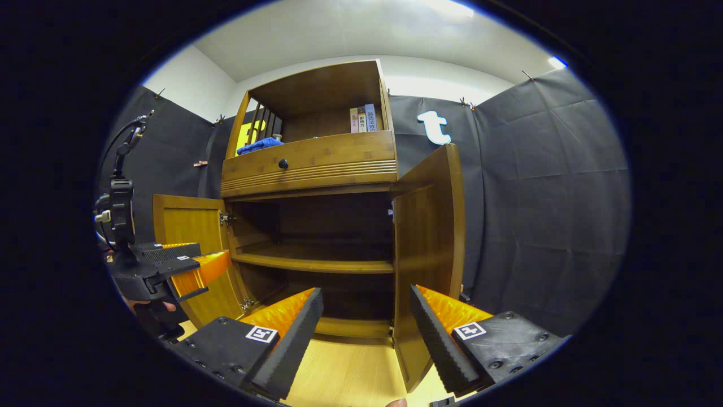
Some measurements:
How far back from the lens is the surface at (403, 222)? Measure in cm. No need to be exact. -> about 32 centimeters
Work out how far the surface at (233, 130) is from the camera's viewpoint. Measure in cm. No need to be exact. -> about 50 centimeters
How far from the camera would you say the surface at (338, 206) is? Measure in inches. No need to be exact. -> about 33 inches
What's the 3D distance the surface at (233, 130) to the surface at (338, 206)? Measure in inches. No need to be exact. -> about 24 inches
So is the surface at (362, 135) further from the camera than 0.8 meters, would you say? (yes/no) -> no
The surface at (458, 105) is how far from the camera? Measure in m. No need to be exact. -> about 0.98 meters
